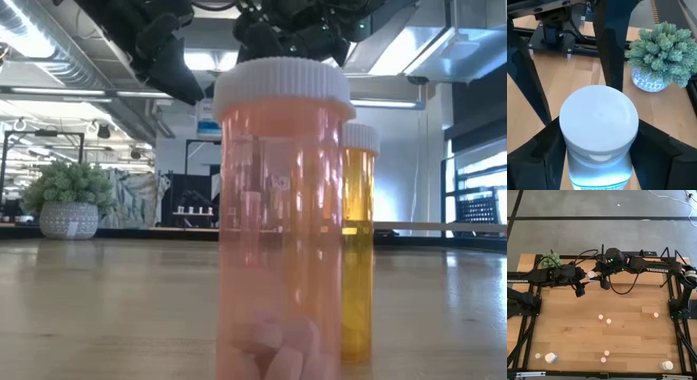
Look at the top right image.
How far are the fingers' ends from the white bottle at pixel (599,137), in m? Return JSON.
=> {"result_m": 0.032}
